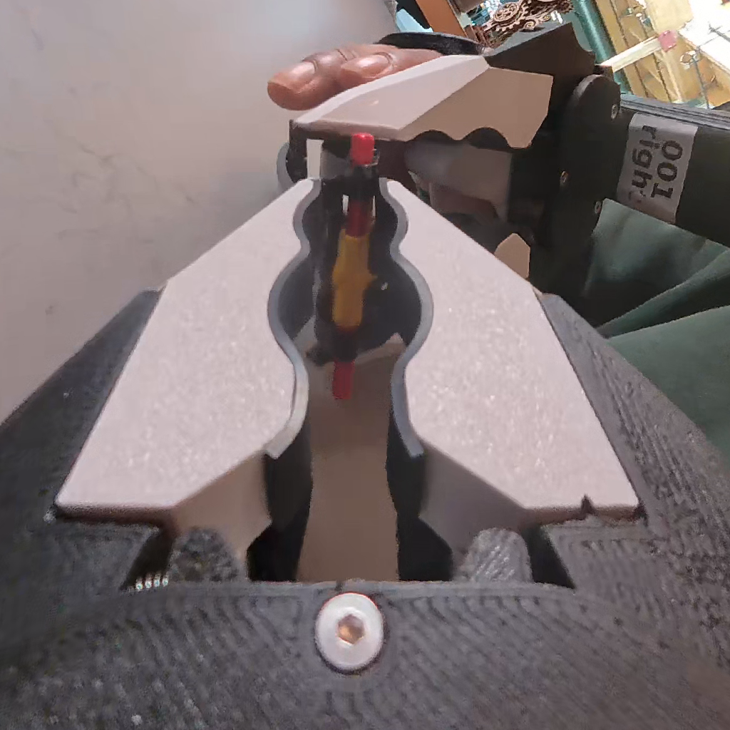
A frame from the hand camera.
> what is distance of pixel column 477, row 726 to the camera
It's 5.2 cm away.
> How much distance separates the camera from pixel column 8, row 509?
The depth is 6.8 cm.
> Does pixel column 170, row 391 sit beyond the 20 cm mark from the camera? Return a boolean.
false
> i need the depth for pixel column 311, row 280
10.7 cm or so.
> depth of pixel column 358, row 306
About 14.2 cm from the camera.
> Report the depth value at pixel column 463, row 492.
About 7.3 cm from the camera.
> From where this photo was taken, how far away is pixel column 710, row 262?
It's 38.7 cm away.
